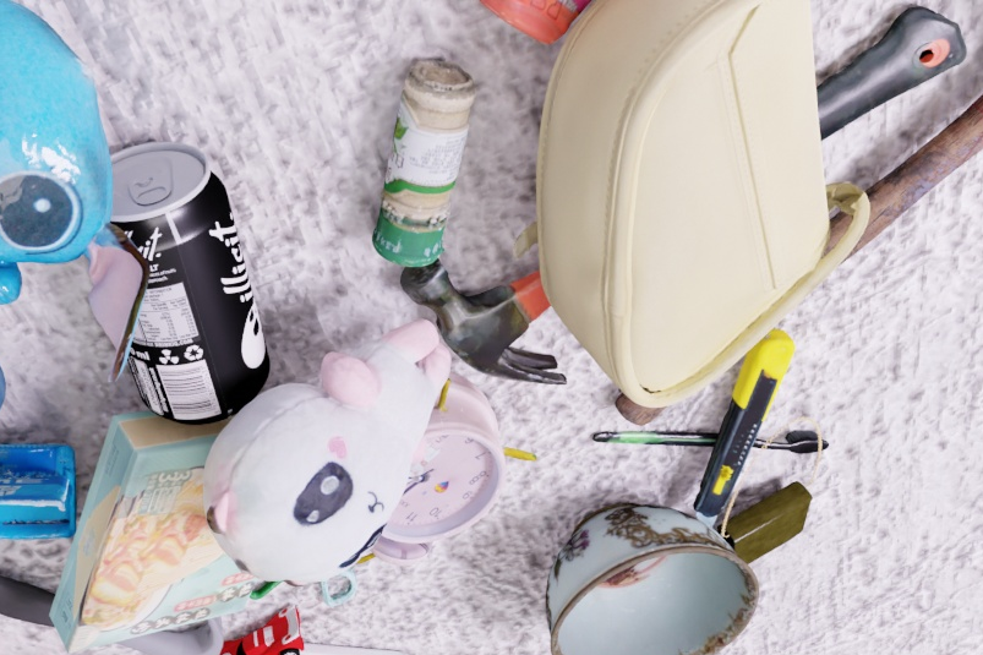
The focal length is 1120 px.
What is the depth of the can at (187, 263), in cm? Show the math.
Edge pixels: (167, 142), (207, 422)
Physical size across the view: about 15.8 cm
Size in pixels = sqrt((207 - 167)^2 + (422 - 142)^2) = 283 px
Depth = focal length * physical size / size in pixels = 1120 * 15.8 / 283 = 62.5 cm
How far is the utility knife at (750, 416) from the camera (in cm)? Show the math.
Edge pixels: (780, 329), (700, 519)
Physical size across the view: about 15.0 cm
Size in pixels = sqrt((780 - 700)^2 + (519 - 329)^2) = 206 px
Depth = focal length * physical size / size in pixels = 1120 * 15.0 / 206 = 81.6 cm
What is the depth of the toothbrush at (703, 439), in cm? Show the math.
Edge pixels: (596, 441), (827, 441)
Physical size across the view: about 17.1 cm
Size in pixels = 827 - 596 = 231 px
Depth = focal length * physical size / size in pixels = 1120 * 17.1 / 231 = 82.9 cm
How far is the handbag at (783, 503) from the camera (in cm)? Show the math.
Edge pixels: (817, 423), (739, 556)
Physical size across the view: about 11.5 cm
Size in pixels = sqrt((817 - 739)^2 + (556 - 423)^2) = 154 px
Depth = focal length * physical size / size in pixels = 1120 * 11.5 / 154 = 83.6 cm
